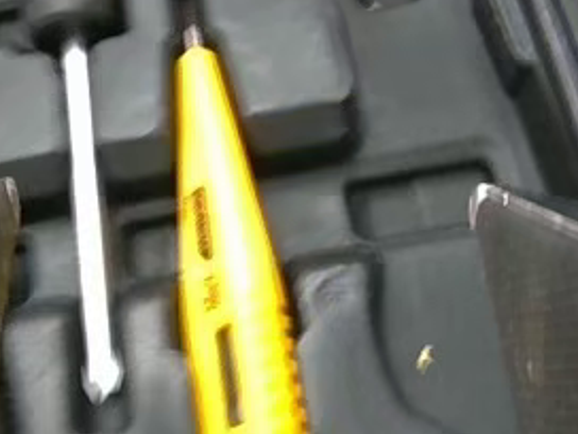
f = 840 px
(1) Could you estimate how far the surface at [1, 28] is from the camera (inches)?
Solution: Roughly 7.0 in.
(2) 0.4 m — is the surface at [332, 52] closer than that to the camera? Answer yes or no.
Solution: yes
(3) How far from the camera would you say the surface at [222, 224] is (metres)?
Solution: Estimated at 0.144 m.
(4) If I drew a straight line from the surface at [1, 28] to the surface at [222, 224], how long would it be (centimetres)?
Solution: approx 7.4 cm
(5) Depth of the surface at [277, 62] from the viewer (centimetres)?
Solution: Somewhere near 15.8 cm.
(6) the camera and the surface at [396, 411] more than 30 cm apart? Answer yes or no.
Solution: no
